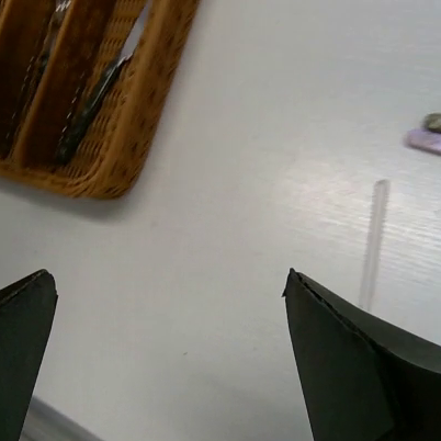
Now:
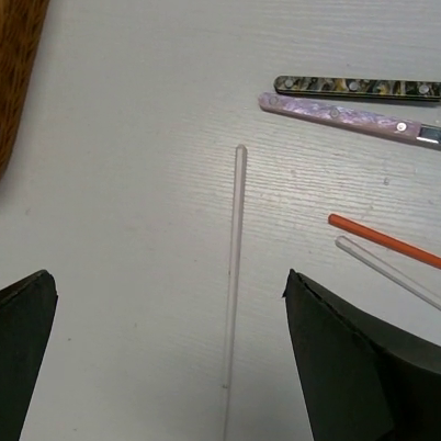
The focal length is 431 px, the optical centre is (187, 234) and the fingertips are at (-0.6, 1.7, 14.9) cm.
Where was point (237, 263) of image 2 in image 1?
[369, 300]
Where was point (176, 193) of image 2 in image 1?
[308, 222]
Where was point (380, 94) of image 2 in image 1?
out of view
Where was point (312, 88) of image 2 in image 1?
out of view
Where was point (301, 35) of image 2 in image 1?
out of view
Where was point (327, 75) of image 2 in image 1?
out of view
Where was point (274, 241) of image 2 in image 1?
[412, 282]
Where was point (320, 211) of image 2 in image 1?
out of view
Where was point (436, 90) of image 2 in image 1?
out of view
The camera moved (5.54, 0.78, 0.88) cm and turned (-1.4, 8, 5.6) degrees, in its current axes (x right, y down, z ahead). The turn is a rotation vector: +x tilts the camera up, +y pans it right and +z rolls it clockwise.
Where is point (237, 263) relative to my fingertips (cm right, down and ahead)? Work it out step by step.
Same point in image 1: (369, 300)
Lens distortion: small
With the camera's turn undone = (369, 300) rotated by (1.4, -8, -5.6) degrees = (306, 272)
Shift in x = 306 − 237 = 69 px
Pixels from centre = 306 − 187 = 119 px
Depth = (focal length × move right − pixels from centre × move ahead) ÷ shift = (431 × 5.54 − 119 × 0.88) ÷ 69 = (2387.74 − 104.72) ÷ 69 = 2283.02 ÷ 69 = 33.1 cm
Right of the camera = (x − centre x) × depth ÷ focal length = (237 − 187) × 33.1 ÷ 431 = 3.8 cm
Down from the camera = (y − centre y) × depth ÷ focal length = (263 − 234) × 33.1 ÷ 431 = 2.2 cm
From the fingertips = (right, down, depth) − fingertips = (3.8, 2.2, 33.1) − (-0.6, 1.7, 14.9) = (4.4, 0.5, 18.2) cm
Would the fingertips close on that exact spot? no
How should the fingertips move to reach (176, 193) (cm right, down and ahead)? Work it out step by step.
Same point in image 1: (308, 222)
Lens distortion: small
With the camera's turn undone = (308, 222) rotated by (1.4, -8, -5.6) degrees = (243, 203)
Shift in x = 243 − 176 = 67 px
Pixels from centre = 243 − 187 = 56 px
Depth = (focal length × move right − pixels from centre × move ahead) ÷ shift = (431 × 5.54 − 56 × 0.88) ÷ 67 = (2387.74 − 49.28) ÷ 67 = 2338.46 ÷ 67 = 34.9 cm
Right of the camera = (x − centre x) × depth ÷ focal length = (176 − 187) × 34.9 ÷ 431 = -0.9 cm
Down from the camera = (y − centre y) × depth ÷ focal length = (193 − 234) × 34.9 ÷ 431 = -3.3 cm
From the fingertips = (right, down, depth) − fingertips = (-0.9, -3.3, 34.9) − (-0.6, 1.7, 14.9) = (-0.3, -5.0, 20.0) cm
Would the fingertips close on that exact spot? no
